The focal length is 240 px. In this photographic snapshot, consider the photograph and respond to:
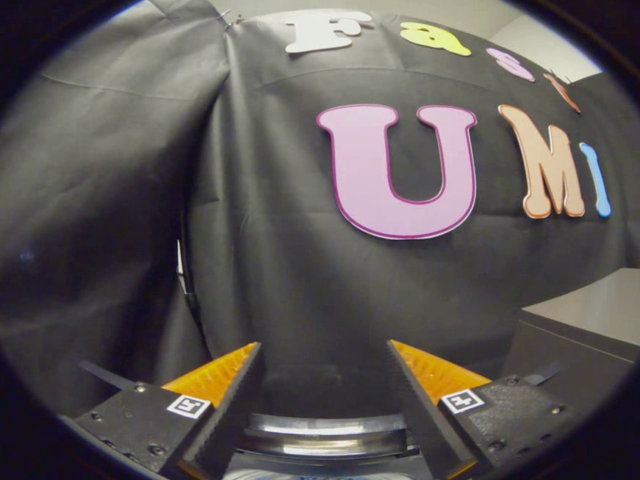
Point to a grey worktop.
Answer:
[602,309]

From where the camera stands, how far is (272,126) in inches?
16.79

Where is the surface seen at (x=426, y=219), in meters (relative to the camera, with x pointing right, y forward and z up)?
(0.184, 0.389, 0.042)

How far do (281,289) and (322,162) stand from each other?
0.28 metres

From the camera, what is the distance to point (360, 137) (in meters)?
0.39

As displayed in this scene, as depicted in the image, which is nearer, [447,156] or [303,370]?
[447,156]

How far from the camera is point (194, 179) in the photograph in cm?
38.0

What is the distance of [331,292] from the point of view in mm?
425

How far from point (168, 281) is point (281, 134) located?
0.37m

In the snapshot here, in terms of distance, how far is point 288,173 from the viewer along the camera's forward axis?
1.392ft

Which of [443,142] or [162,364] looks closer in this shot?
[162,364]

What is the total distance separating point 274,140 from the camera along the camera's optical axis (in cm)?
42.6

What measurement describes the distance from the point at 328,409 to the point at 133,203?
0.62 metres

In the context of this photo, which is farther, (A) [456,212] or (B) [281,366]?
(B) [281,366]

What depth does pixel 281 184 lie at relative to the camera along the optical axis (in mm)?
426

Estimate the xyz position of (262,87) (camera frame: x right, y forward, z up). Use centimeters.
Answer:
(-13.4, 43.3, 40.2)

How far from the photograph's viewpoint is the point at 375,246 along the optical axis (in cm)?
41.0

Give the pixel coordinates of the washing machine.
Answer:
(322, 434)

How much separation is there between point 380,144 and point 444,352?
18.98 inches
